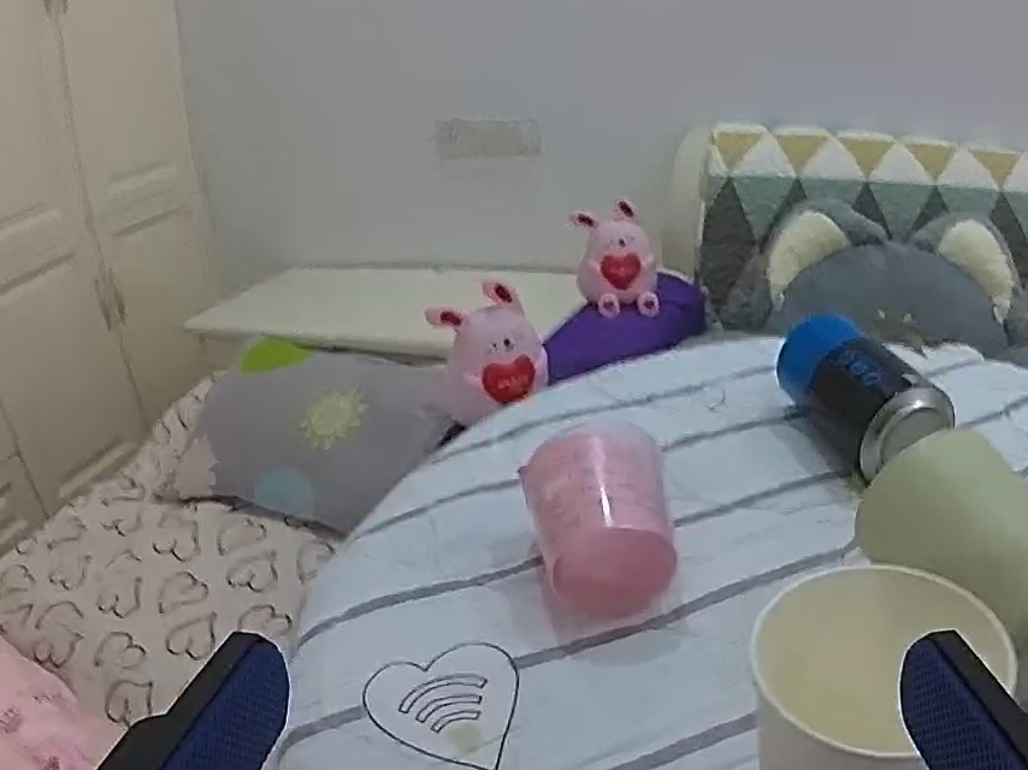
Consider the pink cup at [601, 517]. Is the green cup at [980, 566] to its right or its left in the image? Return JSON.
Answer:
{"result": "right"}
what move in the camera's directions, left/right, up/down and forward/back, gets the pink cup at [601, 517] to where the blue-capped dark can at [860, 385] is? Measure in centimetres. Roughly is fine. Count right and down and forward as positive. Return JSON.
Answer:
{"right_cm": 14, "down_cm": -6, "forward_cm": 8}
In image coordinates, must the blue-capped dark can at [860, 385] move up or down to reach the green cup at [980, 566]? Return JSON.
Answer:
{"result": "down"}
